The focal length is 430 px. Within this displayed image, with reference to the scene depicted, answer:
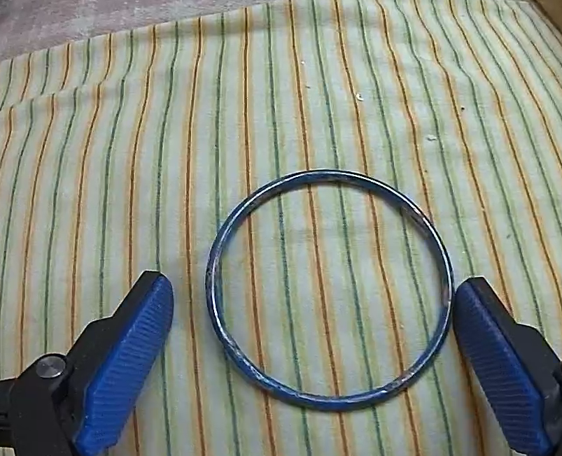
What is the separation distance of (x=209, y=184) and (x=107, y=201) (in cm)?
3.4

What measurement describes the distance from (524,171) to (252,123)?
0.314 feet

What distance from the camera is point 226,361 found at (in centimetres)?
11.2

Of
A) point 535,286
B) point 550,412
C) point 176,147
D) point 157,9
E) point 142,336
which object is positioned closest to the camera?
point 550,412

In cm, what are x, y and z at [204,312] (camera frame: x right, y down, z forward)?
(-2.1, 2.4, 11.7)

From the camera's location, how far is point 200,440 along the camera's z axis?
0.340ft

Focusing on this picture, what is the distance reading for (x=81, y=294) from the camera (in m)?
0.118

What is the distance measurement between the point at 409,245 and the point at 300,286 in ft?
0.112

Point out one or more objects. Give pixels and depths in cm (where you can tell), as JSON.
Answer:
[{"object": "yellow cloth", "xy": [26, 229], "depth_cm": 12.5}, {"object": "thin blue bangle", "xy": [238, 350]}]

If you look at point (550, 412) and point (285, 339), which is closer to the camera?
point (550, 412)

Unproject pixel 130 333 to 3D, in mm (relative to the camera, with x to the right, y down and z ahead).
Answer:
(-33, 24, 90)

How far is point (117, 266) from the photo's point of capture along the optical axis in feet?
0.400

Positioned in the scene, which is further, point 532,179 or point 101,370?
point 532,179

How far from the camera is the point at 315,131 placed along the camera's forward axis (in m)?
0.138

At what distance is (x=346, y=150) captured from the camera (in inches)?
5.33

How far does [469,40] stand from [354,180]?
0.291ft

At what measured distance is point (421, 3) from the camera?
16.2 cm

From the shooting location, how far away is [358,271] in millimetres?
121
